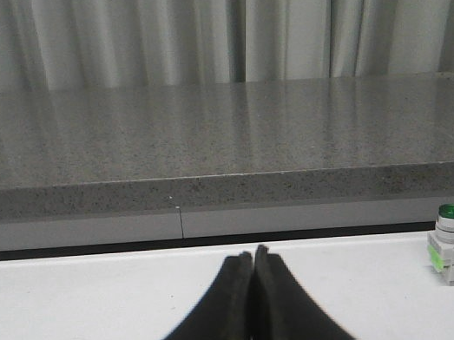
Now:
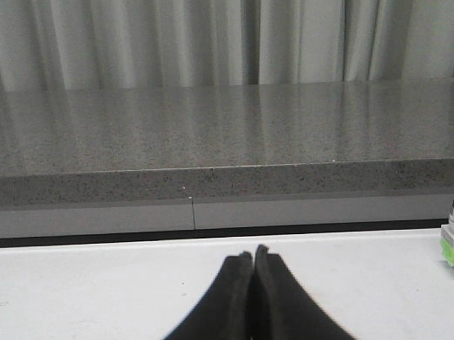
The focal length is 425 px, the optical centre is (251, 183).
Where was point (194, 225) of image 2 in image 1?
[181, 234]
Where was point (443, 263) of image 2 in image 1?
[430, 268]
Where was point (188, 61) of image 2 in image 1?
[174, 59]
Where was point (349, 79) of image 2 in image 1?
[336, 75]
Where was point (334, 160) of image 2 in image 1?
[321, 166]
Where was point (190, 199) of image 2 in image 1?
[177, 208]
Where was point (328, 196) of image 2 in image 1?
[316, 202]
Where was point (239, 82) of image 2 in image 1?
[225, 80]
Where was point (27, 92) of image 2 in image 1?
[9, 93]
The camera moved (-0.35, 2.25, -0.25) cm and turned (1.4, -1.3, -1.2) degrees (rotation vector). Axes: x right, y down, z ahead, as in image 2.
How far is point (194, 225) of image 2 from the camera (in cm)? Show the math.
Match in image 1: (181, 234)
Lens distortion: small
Without the rotation = (181, 234) rotated by (-1.4, 1.3, 1.2) degrees = (190, 243)
Disparity in y = 243 - 225 = 18 px
Pixels from centre = 243 - 183 = 60 px
Depth = (focal length * move down - pixels from centre * move ahead) / disparity = (425 * 2.25 - 60 * (-0.25)) / 18 = (956.25 - (-15)) / 18 = 971.25 / 18 = 54.0 cm
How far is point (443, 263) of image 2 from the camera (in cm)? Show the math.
Match in image 1: (430, 268)
Lens distortion: small
Without the rotation = (430, 268) rotated by (-1.4, 1.3, 1.2) degrees = (440, 284)
Disparity in y = 284 - 263 = 21 px
Pixels from centre = 284 - 183 = 101 px
Depth = (focal length * move down - pixels from centre * move ahead) / disparity = (425 * 2.25 - 101 * (-0.25)) / 21 = (956.25 - (-25.25)) / 21 = 981.5 / 21 = 46.7 cm
